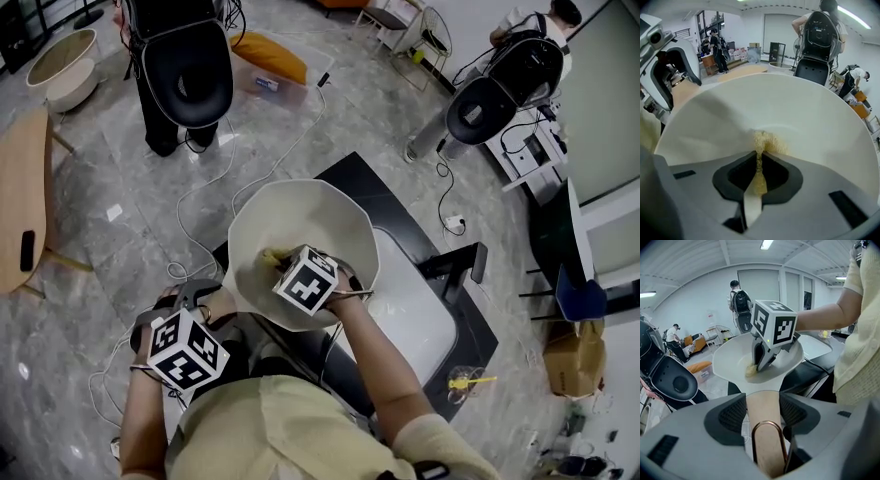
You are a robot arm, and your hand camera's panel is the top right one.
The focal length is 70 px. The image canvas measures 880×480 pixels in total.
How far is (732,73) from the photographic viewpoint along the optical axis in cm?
107.2

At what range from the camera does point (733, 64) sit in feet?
8.82

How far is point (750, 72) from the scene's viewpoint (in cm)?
109.0

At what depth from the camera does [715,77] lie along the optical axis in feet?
7.07

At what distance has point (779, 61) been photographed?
2822 mm

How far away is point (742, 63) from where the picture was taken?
9.653ft

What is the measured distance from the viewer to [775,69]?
1.50 m

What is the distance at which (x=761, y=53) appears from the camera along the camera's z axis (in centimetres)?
308.1
